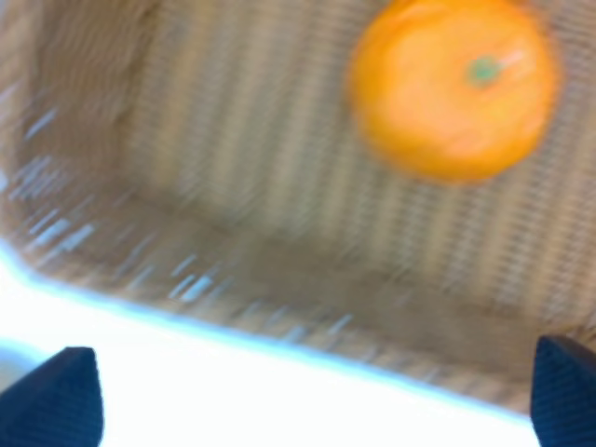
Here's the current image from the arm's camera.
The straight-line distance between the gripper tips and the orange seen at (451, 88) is 12.8 cm.
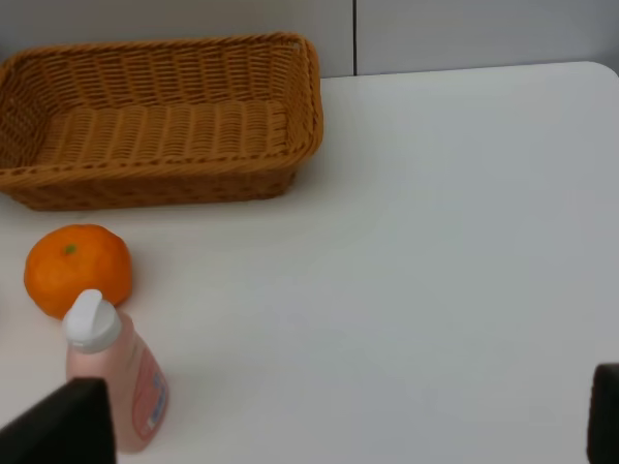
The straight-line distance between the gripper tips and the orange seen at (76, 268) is 36.9 cm.
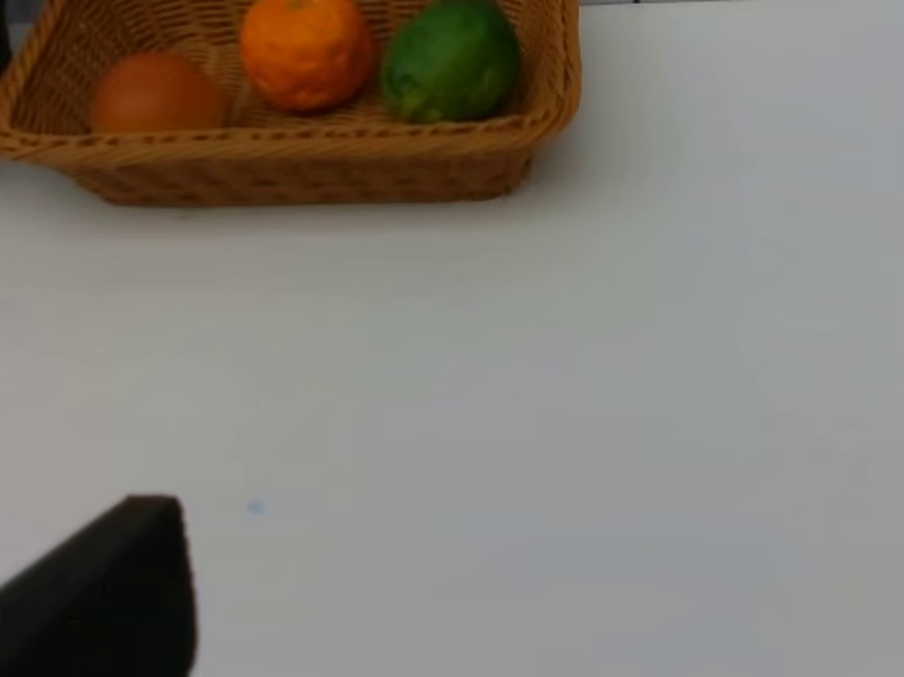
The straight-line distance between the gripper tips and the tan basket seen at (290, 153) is 39.0 cm.
